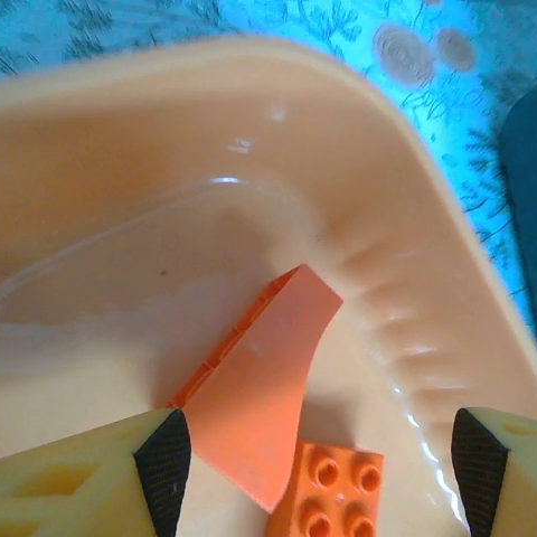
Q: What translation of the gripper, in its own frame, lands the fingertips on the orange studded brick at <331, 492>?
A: 0.4 cm right, 5.4 cm down and 2.5 cm forward
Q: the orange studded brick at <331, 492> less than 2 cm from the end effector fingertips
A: No
